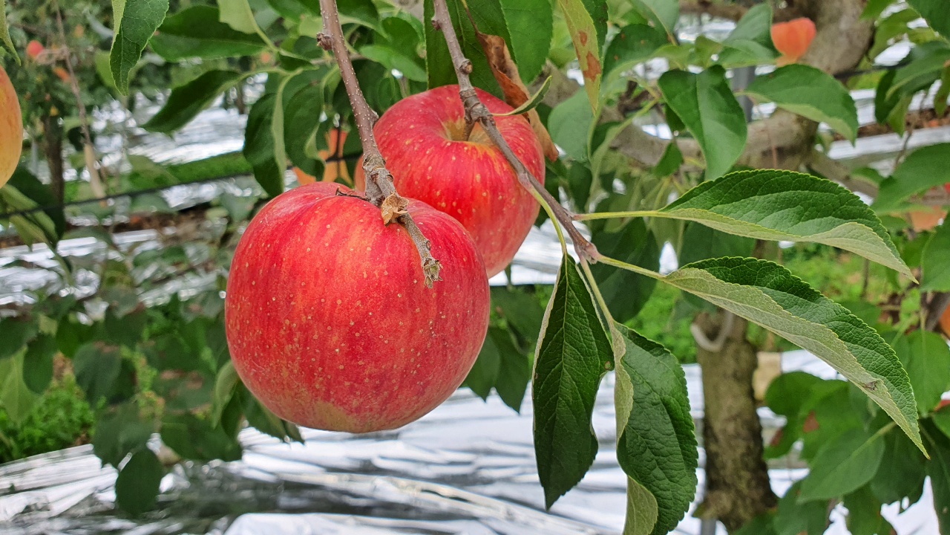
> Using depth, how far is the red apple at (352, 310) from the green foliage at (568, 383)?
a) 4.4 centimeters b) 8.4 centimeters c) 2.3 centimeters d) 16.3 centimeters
b)
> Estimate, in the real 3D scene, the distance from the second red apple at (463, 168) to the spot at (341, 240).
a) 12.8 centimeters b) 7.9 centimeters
b)
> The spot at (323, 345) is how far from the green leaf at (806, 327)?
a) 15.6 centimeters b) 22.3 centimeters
a)
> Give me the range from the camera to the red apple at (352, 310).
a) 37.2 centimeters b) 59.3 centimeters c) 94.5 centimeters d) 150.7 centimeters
a)
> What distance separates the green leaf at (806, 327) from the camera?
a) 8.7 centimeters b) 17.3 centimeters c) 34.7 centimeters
c)
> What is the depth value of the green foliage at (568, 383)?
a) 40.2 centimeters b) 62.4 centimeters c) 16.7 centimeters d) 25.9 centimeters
a)
